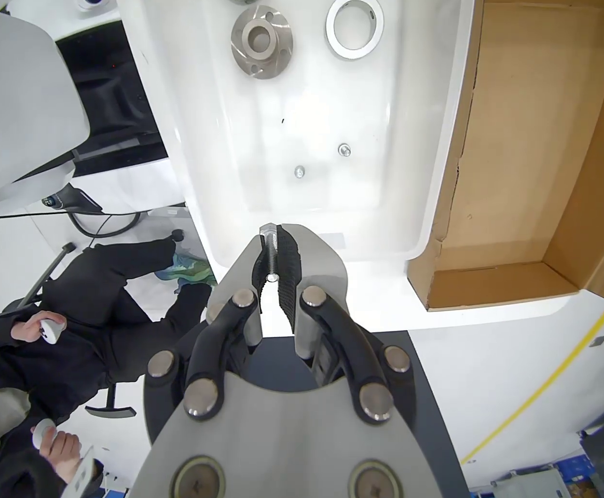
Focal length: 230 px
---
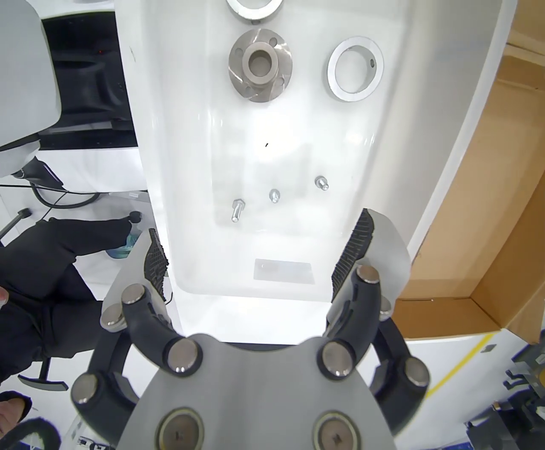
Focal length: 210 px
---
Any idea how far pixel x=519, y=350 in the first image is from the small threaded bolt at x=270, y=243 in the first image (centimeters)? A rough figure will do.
roughly 252 cm

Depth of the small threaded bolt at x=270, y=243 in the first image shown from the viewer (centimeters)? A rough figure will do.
roughly 12 cm

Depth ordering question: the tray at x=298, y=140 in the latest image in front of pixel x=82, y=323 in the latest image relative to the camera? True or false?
true

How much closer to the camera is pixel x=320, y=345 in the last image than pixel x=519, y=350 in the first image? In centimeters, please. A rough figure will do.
172 cm

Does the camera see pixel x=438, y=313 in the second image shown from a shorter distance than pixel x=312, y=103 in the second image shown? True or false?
false

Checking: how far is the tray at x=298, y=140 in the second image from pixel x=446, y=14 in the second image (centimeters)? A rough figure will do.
roughly 16 cm

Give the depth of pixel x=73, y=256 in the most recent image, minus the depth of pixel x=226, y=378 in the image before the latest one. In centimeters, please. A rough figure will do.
61 cm

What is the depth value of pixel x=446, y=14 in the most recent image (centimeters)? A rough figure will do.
roughly 15 cm

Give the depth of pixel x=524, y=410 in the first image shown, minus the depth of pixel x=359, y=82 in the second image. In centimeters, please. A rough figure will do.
215 cm

